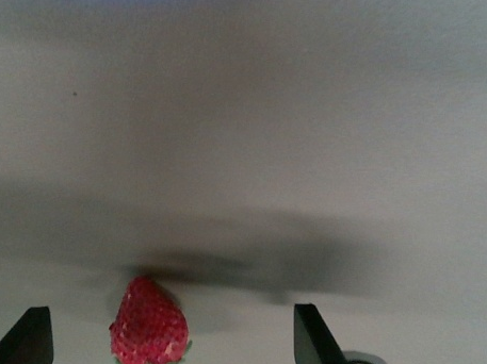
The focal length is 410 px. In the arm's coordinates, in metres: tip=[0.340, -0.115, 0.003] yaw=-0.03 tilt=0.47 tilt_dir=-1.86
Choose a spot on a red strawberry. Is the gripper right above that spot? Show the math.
Red strawberry: at (149, 331)
Where the gripper would land: (174, 311)
Gap right in the image ≈ -0.009 m
Gap up in the image ≈ -0.003 m
Image right, in the arm's axes = (cos(yaw), sin(yaw)) = (cos(-0.03), sin(-0.03)) = (1.000, -0.030)
Image up, in the arm's axes = (-sin(yaw), cos(yaw)) = (0.030, 1.000)
Move = gap right · image right + gap up · image up = -0.009 · (1.000, -0.030) + (-0.003) · (0.030, 1.000) = (-0.009, -0.003) m
Goal = tip + move = (0.340, -0.115) + (-0.009, -0.003) = (0.331, -0.118) m
Length of the move = √((-0.009)² + (-0.003)²) = 0.009 m
Lined up (within 0.02 m)? 0.009 < 0.02, so yes
